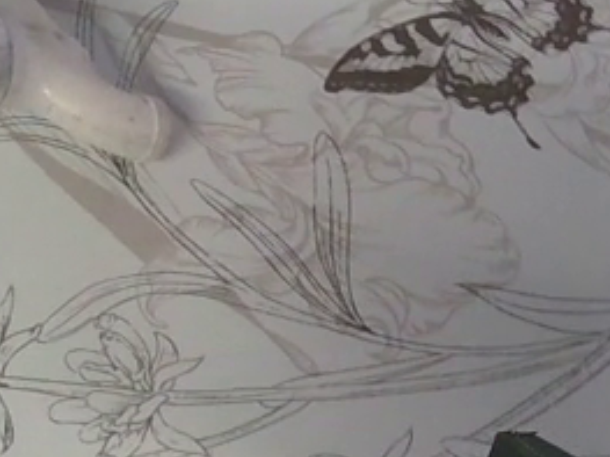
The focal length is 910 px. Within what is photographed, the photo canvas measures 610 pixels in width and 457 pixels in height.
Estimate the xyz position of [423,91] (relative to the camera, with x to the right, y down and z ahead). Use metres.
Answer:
(0.035, -0.040, 0.284)

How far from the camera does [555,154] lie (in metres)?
0.271

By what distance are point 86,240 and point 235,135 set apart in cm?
5.6

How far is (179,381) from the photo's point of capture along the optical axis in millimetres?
258

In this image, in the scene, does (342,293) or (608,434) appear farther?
(342,293)

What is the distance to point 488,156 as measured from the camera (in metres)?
0.273

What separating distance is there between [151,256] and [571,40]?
141mm

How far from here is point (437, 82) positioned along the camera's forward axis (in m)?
0.284

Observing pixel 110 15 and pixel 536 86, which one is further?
pixel 110 15

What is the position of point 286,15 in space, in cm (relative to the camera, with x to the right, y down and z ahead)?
(-0.6, -6.7, 30.0)

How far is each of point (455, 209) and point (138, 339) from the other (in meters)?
0.100

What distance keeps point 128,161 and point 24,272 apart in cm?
4.7

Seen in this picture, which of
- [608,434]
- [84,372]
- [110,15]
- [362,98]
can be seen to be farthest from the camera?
[110,15]

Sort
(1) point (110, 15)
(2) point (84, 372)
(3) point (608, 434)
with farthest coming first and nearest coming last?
(1) point (110, 15) > (2) point (84, 372) > (3) point (608, 434)

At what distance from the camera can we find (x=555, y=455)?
0.128m

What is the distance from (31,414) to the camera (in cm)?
25.9

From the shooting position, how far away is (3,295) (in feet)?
0.901

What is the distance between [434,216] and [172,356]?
86 millimetres

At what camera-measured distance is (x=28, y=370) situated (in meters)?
0.264

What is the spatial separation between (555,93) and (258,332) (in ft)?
0.367

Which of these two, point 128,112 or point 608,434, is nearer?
point 608,434

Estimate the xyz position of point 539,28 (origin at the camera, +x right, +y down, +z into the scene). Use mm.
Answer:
(70, -59, 287)

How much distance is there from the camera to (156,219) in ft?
0.912
